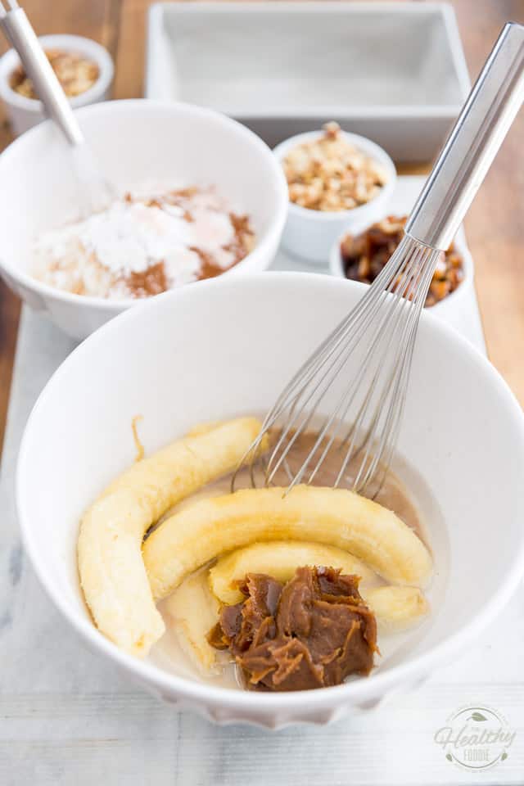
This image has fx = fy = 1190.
I'm trying to figure out if the pile of nuts in bowl at column 332, row 173 or the banana at column 285, row 525 is closer to the camera. Which? The banana is in front.
Along the viewing direction, how far away is the small white bowl at column 442, row 304 (inches)? No need to be exact. I'd estimate 30 in.
How far off is the spot at pixel column 437, row 214 from whoever took this picture (inches)? No need to be exact. It's roughly 23 in from the lens.
Now find how far the pile of nuts in bowl at column 332, row 173 is from the small white bowl at column 442, row 304. Report lengths in inches. No need to be exact. About 6 in.
Which of the spot at pixel column 74, row 47 and the spot at pixel column 219, row 508 is at the greater distance from the camera? The spot at pixel column 74, row 47, it's more distant.
Can you tell how far the spot at pixel column 173, row 376 is from the camera (inches)? No need to be exact. It's 26 in away.
Please compute the straight-line distance between the banana at column 285, row 525 and the spot at pixel column 74, row 47. Report lengths in inches. No need to be exact. approx 20 in
